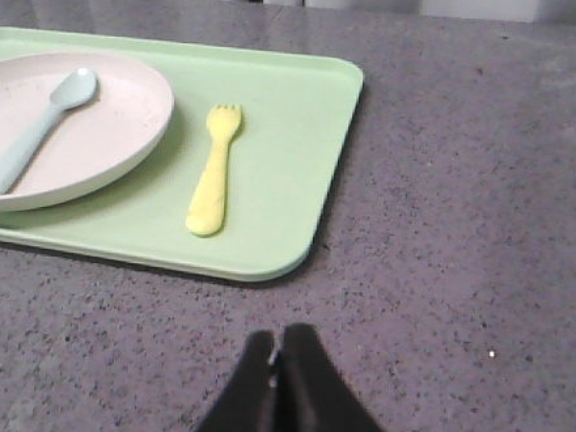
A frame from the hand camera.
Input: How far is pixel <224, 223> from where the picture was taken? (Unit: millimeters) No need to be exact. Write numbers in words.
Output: four hundred four millimetres
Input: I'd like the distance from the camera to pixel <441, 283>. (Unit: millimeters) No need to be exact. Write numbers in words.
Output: three hundred sixty-four millimetres
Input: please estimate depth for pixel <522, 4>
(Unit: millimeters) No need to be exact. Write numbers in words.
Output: six hundred thirty-six millimetres
